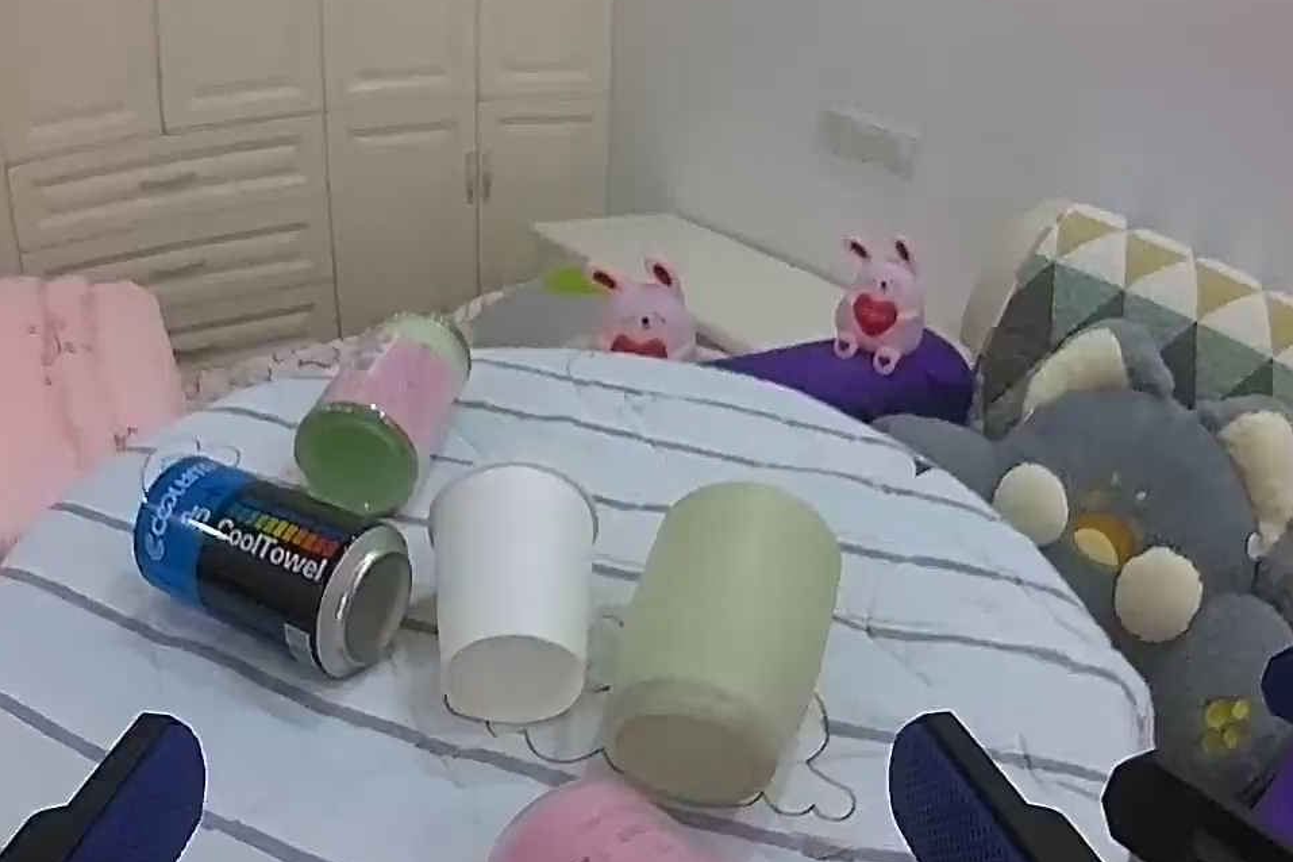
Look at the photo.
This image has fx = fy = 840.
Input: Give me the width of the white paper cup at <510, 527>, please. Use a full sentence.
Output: For the white paper cup at <510, 527>, the width is 5.6 cm.
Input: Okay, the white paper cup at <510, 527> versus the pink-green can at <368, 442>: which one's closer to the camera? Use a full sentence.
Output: In this photo, of the white paper cup at <510, 527> and the pink-green can at <368, 442>, the one closer to the camera is the white paper cup.
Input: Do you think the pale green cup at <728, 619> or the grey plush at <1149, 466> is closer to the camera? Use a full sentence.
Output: Checking the pale green cup at <728, 619> against the grey plush at <1149, 466>, the one with less depth is the pale green cup.
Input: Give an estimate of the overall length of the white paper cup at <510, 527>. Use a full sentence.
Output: The true length of the white paper cup at <510, 527>, not its pixel size, is 10.3 cm.
